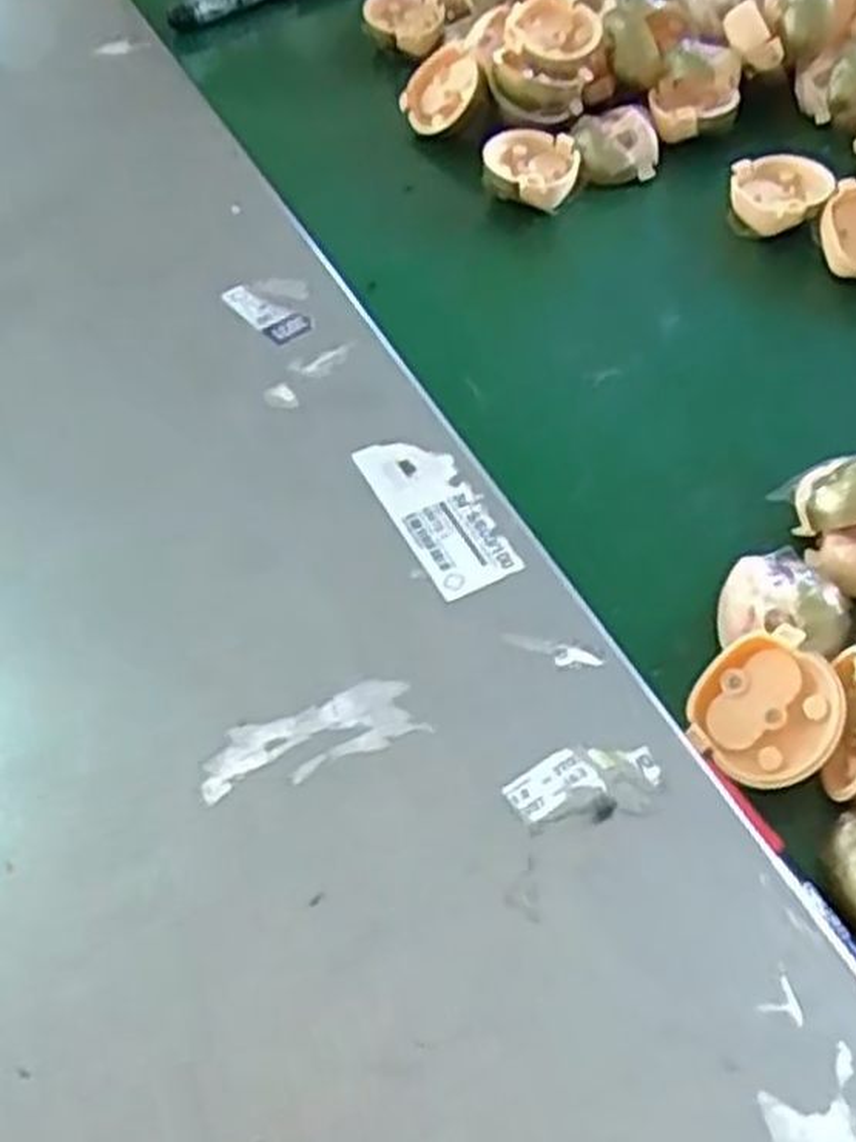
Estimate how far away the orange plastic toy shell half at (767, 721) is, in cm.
36.8
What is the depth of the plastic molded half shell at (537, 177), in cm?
57.2
